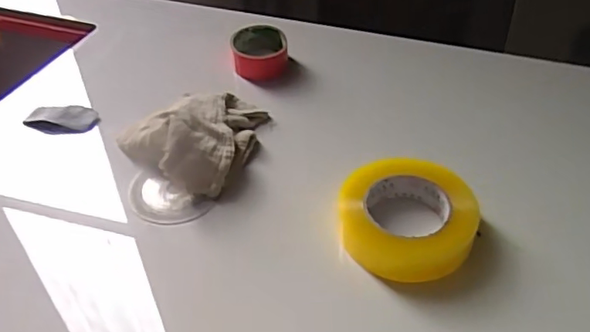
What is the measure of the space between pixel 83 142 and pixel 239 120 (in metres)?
2.064

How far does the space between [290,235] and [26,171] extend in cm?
130.2

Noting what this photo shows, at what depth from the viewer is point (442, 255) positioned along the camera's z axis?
47.7cm

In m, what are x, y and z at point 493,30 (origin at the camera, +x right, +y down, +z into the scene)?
(0.451, -0.309, 1.254)

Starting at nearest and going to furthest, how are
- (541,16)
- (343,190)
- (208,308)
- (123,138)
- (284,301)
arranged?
(343,190), (123,138), (541,16), (284,301), (208,308)

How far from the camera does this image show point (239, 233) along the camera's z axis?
2.394m

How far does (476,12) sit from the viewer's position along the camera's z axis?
124.6 cm

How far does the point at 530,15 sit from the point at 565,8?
61 millimetres

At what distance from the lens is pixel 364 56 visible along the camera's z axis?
2.688ft

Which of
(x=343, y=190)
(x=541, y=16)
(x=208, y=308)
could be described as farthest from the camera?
(x=208, y=308)

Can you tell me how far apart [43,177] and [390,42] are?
7.401ft

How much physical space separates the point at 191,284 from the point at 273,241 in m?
0.651

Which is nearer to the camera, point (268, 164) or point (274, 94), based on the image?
point (268, 164)

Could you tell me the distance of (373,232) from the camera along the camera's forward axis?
1.656 feet

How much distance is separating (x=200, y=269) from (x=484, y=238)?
2207 mm

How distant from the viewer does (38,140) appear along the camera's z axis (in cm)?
251.4

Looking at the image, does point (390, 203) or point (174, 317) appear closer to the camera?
point (390, 203)

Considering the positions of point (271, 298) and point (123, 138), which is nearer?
point (123, 138)

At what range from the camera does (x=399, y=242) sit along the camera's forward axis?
1.614 feet

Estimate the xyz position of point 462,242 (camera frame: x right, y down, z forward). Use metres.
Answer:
(0.145, 0.066, 0.478)

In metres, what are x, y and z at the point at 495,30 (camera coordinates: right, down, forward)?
(0.455, -0.308, 1.250)

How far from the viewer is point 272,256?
2305mm

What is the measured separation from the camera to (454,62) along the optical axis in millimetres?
782
